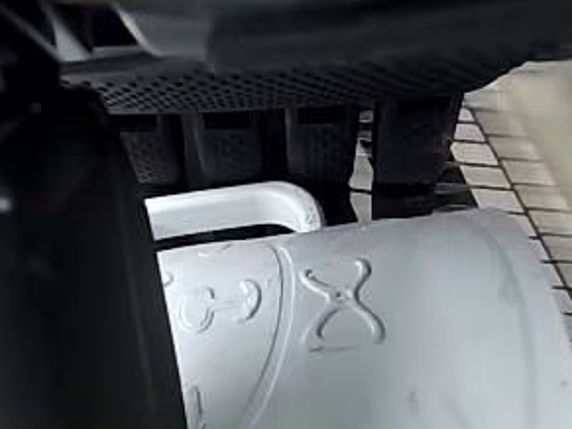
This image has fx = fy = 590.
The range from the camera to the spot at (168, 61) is 0.079 metres.
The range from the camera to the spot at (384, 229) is 0.100 metres.
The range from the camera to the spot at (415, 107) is 0.123 metres.
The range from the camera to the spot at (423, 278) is 0.094 metres.
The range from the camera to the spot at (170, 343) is 0.070 metres.
